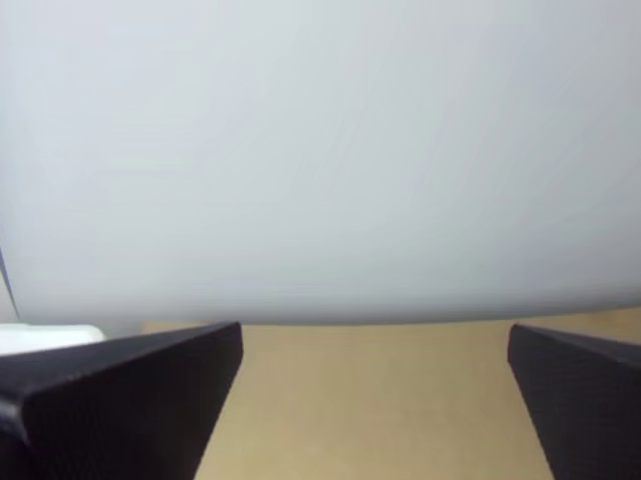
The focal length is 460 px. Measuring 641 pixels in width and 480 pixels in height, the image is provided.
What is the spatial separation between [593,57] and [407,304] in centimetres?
44.8

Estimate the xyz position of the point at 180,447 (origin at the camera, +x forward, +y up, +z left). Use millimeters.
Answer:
(80, -41, 28)

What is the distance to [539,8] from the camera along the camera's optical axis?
1.553 ft

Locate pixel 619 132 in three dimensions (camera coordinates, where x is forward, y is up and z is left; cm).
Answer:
(53.5, 15.1, -42.0)

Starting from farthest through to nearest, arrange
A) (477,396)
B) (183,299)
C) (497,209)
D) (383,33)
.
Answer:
(183,299)
(497,209)
(383,33)
(477,396)

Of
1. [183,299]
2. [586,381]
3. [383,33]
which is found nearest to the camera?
[586,381]

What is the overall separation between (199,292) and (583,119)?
2.004 ft

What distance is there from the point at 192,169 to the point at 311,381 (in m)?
0.321

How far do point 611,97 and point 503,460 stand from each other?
490 millimetres

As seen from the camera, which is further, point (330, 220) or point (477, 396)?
point (330, 220)

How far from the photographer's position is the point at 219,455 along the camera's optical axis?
381mm

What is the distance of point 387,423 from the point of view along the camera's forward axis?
409 millimetres

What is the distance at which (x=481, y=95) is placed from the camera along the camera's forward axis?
53.1 cm

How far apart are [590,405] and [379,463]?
1.126ft

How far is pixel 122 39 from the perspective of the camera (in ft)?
1.731

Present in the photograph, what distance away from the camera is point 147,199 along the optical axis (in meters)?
0.621

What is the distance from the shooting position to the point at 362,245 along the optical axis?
0.630 meters

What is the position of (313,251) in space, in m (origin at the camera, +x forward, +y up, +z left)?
(0.639, -0.017, 0.010)

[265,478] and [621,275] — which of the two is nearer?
[265,478]

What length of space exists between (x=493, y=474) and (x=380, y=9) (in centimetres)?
51.5

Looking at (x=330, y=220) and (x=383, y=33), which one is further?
(x=330, y=220)

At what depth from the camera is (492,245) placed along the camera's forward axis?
622mm

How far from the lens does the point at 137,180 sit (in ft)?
2.006
